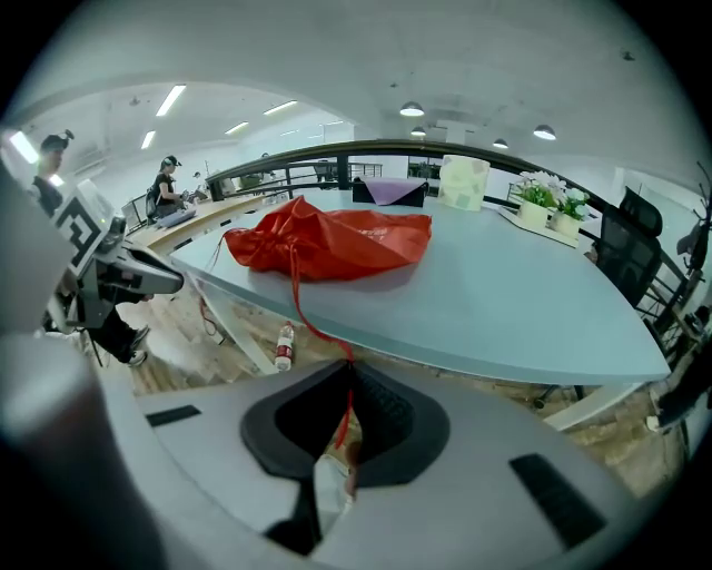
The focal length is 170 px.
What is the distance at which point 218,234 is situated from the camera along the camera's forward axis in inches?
14.82

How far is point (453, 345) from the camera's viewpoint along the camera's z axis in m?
0.12

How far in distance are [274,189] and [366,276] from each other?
129.3 cm

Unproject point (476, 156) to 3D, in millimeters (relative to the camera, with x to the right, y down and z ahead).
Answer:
(569, -571, 567)

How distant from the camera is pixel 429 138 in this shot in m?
4.36

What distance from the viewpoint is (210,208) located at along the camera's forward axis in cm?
90.2

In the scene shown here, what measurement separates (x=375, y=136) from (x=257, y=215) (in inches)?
254.60

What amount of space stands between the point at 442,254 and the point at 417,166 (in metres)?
6.86

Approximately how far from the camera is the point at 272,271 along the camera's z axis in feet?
0.72

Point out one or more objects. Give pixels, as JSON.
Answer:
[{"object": "water bottle", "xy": [283, 345]}]

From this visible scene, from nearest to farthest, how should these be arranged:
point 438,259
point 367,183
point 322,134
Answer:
point 438,259 → point 367,183 → point 322,134

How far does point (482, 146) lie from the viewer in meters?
3.79

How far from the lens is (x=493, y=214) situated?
508 mm

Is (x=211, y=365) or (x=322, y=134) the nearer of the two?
(x=211, y=365)

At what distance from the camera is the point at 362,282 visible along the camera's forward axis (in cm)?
19.7

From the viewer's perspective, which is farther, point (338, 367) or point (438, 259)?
point (438, 259)

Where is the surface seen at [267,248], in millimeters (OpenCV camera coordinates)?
(-93, -33, 167)

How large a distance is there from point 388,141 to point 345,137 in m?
4.91
